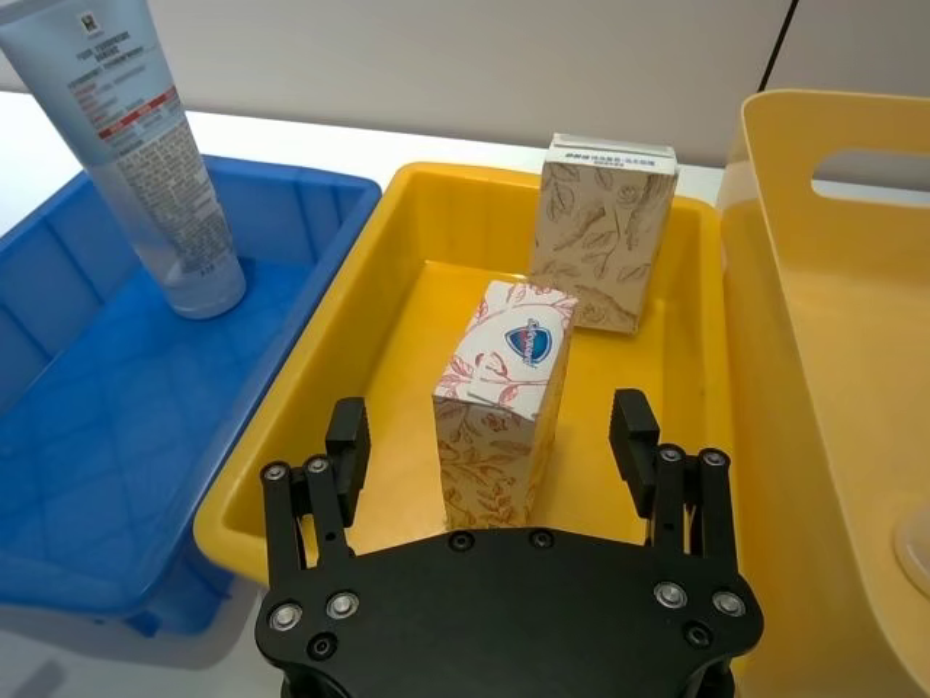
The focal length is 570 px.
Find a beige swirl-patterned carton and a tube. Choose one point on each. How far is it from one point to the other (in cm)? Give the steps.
Beige swirl-patterned carton: pixel (605, 197), depth: about 27.7 cm
Tube: pixel (89, 58), depth: about 24.2 cm
Offset in the image plane: about 23.4 cm
Depth offset = 27.7 - 24.2 = 3.5 cm
Distance = sqrt(offset in the image plane^2 + depth offset^2) = sqrt(23.4^2 + 3.5^2) = 23.7 cm
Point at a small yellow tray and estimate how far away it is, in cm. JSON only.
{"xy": [451, 226], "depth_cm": 35.5}
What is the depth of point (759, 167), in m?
0.33
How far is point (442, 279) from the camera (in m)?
0.37
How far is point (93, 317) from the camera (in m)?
0.34
